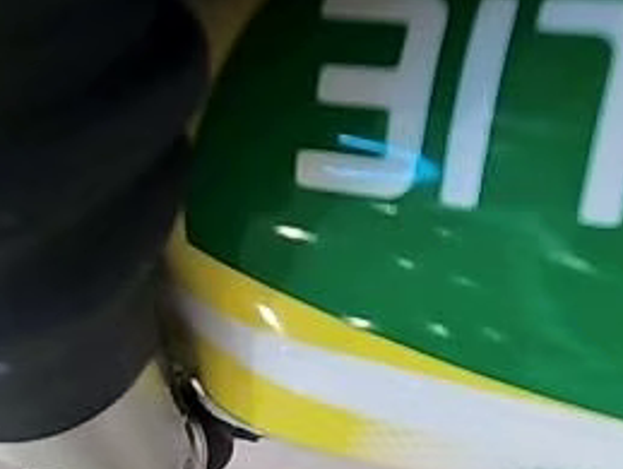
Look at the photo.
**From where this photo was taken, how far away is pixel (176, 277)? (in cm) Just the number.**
8.4

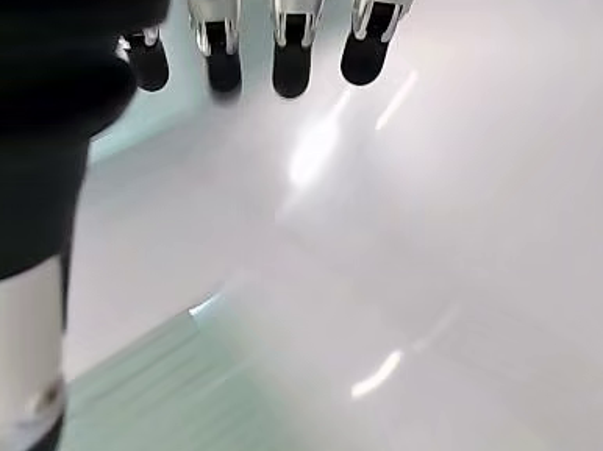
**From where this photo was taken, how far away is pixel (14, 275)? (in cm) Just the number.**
5.8

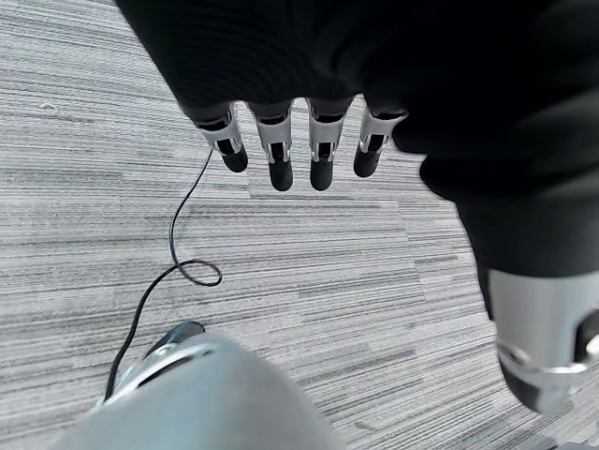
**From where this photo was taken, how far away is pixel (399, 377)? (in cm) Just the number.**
70.1

